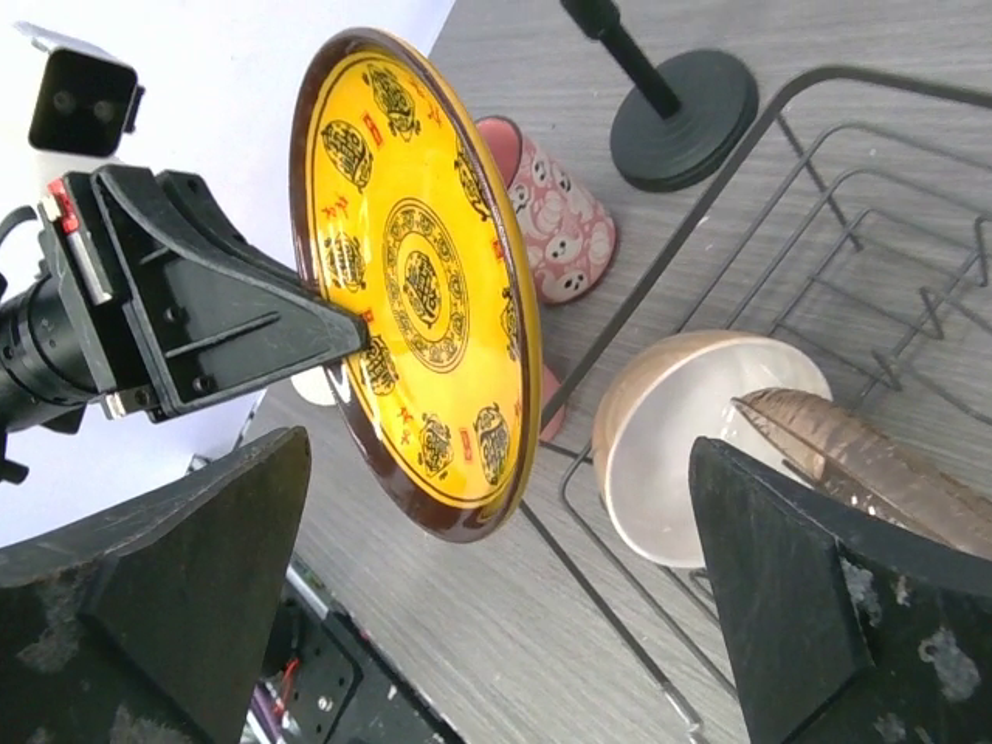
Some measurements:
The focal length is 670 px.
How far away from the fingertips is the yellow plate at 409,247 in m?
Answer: Roughly 0.086 metres
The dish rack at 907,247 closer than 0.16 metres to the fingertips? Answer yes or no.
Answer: No
